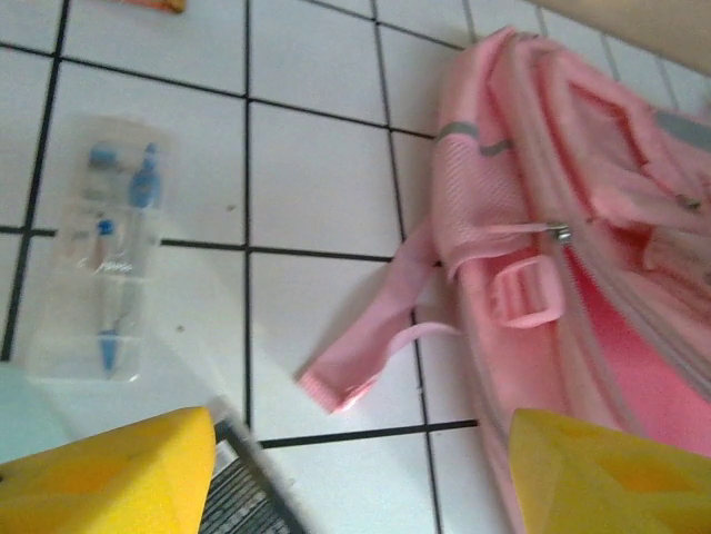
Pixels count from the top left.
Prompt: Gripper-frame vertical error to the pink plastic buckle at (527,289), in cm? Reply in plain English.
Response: In the gripper's own frame, the vertical correction needed to align with the pink plastic buckle at (527,289) is 4.1 cm down.

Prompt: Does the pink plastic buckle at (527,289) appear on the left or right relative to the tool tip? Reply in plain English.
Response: To grasp the pink plastic buckle at (527,289), the jaws have to slide right.

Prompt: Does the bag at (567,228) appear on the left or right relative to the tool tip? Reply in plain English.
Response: To grasp the bag at (567,228), the jaws have to slide right.

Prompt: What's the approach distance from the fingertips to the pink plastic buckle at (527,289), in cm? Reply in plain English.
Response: Along the gripper's pointing direction, the pink plastic buckle at (527,289) lies ahead of the fingertips by 13.6 cm.

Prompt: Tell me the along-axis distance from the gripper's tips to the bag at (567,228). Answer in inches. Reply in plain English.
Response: The axial distance from the jaws to the bag at (567,228) is 6.4 in.

